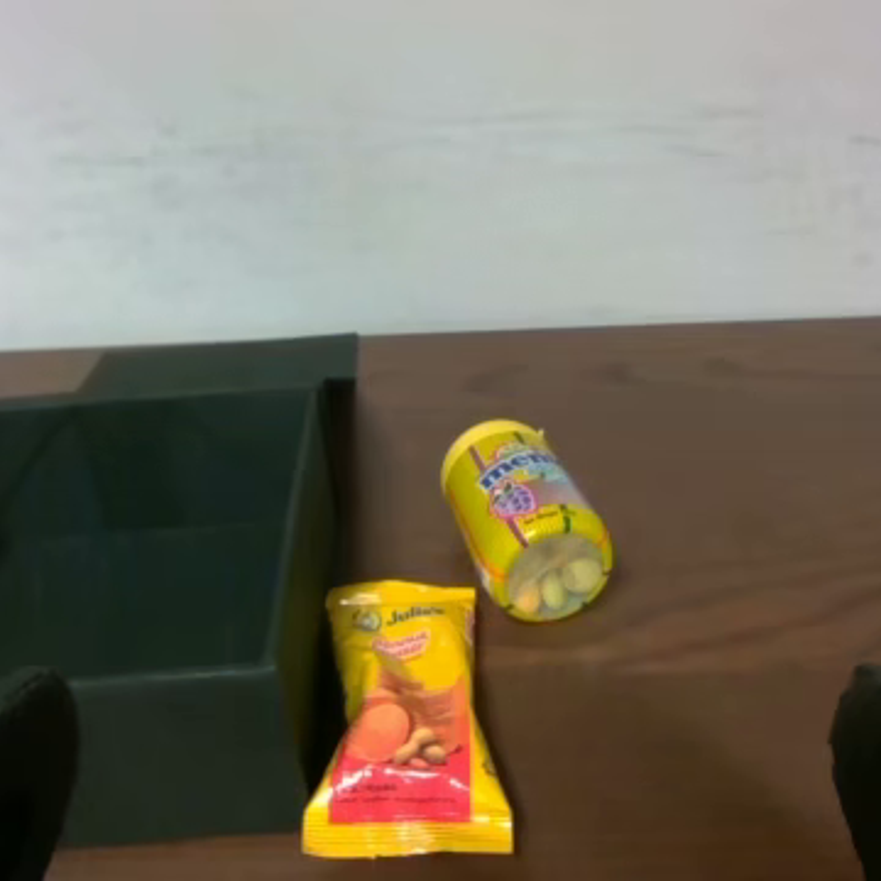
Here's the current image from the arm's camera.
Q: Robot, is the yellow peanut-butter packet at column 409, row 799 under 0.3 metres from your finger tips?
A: yes
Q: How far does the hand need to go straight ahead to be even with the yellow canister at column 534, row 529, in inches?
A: 7.8
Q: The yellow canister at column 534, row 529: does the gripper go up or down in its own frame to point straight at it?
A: down
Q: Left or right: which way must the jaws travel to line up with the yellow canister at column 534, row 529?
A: right
